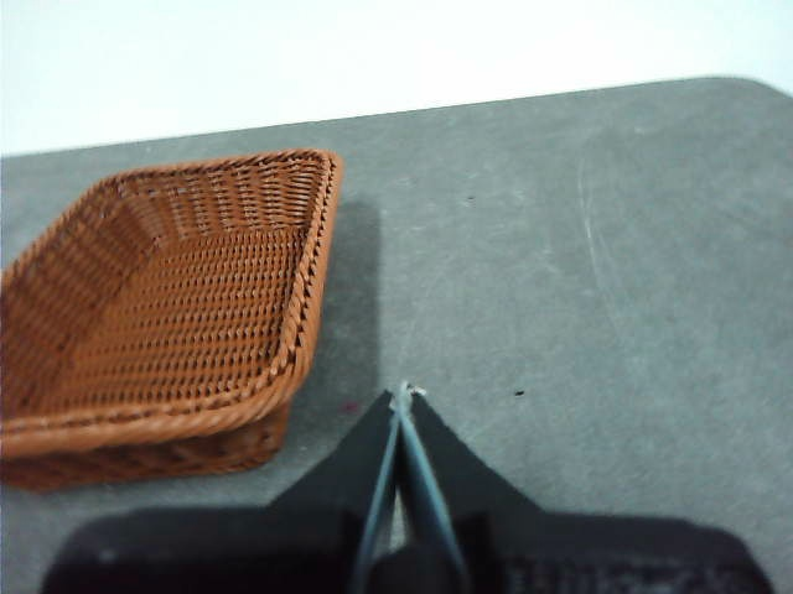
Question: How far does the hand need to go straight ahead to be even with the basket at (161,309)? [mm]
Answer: I'd say 227 millimetres.

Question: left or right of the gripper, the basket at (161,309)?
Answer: Should be left.

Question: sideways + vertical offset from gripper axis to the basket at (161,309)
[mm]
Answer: It's 161 millimetres left and 71 millimetres down in the gripper's frame.

